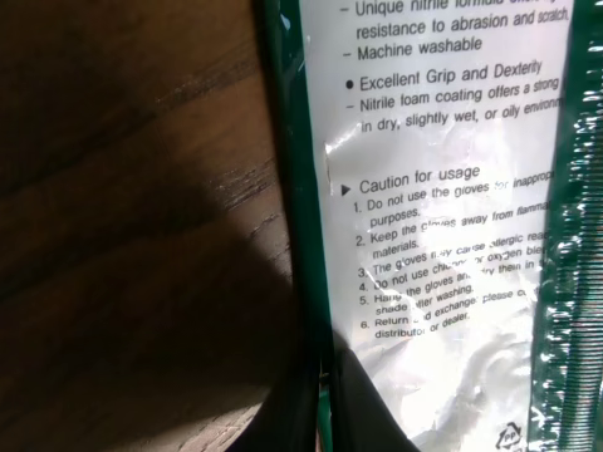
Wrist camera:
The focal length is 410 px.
When pixel 35,176 and pixel 533,143 are compared by camera distance, the farther is pixel 533,143.
In this photo, of pixel 288,407 and pixel 298,299, the more distant one is pixel 298,299.
Measured from the camera, pixel 425,53 is 2.9 inches away.
The camera is separated from pixel 393,423 by 2.4 inches.
The range from the camera to pixel 251,21 is 2.7 inches.
